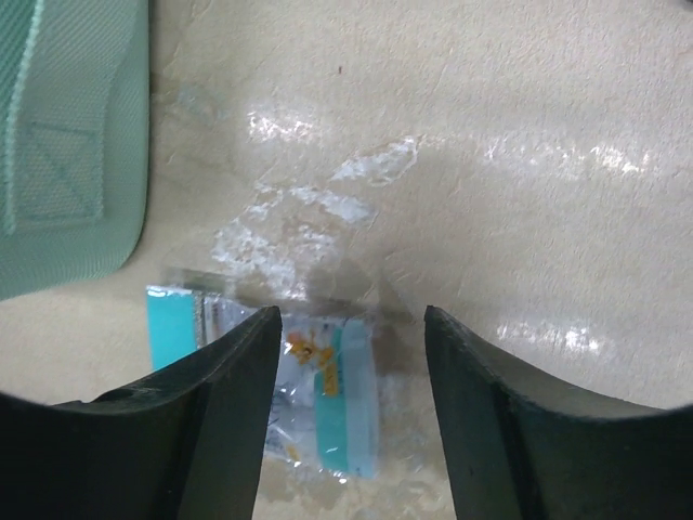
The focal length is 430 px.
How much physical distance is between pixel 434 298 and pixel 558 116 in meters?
0.077

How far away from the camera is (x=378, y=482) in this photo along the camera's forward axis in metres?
0.184

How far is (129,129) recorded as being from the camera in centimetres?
15.2

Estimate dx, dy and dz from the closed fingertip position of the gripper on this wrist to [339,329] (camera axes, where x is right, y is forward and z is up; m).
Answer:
(-0.005, 0.017, -0.007)

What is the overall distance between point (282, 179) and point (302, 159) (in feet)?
0.036

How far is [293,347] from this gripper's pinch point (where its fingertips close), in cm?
3.4

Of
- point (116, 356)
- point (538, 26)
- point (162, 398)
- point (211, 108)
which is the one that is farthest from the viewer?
point (116, 356)

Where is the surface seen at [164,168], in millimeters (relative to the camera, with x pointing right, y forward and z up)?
(-78, 172, 40)

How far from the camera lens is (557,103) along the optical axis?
0.143 meters

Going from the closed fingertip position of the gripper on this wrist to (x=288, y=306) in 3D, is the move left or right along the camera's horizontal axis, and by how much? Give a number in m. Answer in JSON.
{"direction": "left", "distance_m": 0.026}

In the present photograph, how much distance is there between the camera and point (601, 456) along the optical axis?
4.9cm

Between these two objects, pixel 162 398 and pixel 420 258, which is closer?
pixel 162 398

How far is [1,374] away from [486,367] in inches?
9.31

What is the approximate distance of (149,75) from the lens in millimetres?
165

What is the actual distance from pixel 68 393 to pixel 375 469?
15.1 cm

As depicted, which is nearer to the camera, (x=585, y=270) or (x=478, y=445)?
(x=478, y=445)

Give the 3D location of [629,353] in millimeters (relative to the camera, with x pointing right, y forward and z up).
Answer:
(101, 155, -32)

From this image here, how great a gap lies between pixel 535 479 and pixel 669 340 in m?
0.126

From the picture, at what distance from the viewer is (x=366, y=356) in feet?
0.555

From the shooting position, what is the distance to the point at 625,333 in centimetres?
15.4

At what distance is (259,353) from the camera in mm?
118

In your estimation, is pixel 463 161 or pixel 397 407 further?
pixel 397 407

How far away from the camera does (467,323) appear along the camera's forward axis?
6.44 inches

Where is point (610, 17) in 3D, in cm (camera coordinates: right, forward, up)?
(8.2, 13.6, 8.0)

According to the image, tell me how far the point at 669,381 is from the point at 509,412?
126mm

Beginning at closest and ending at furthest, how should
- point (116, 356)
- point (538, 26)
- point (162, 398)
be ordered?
point (162, 398)
point (538, 26)
point (116, 356)

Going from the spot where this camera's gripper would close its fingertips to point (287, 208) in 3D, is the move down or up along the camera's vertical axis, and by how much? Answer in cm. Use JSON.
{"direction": "up", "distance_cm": 4.1}
